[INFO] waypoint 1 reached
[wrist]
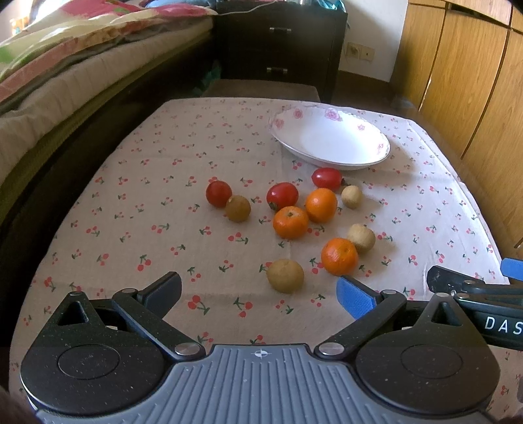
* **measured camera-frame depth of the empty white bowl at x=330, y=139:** 367 millimeters
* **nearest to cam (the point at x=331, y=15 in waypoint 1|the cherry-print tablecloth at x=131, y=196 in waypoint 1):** the cherry-print tablecloth at x=131, y=196 in waypoint 1
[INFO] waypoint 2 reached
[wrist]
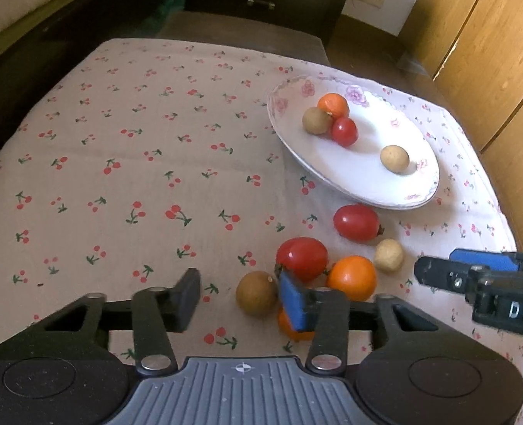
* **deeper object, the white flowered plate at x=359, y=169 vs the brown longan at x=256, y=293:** the white flowered plate
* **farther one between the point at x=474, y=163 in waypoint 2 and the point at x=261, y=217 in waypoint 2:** the point at x=474, y=163 in waypoint 2
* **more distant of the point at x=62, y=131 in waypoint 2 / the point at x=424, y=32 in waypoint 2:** the point at x=424, y=32 in waypoint 2
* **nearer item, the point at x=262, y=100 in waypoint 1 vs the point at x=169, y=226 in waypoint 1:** the point at x=169, y=226 in waypoint 1
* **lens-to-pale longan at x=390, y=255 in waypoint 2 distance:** 202 millimeters
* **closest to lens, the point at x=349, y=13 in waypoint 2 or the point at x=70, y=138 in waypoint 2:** the point at x=70, y=138 in waypoint 2
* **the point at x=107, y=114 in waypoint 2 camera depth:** 234 millimeters
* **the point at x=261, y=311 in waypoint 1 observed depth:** 190 millimeters
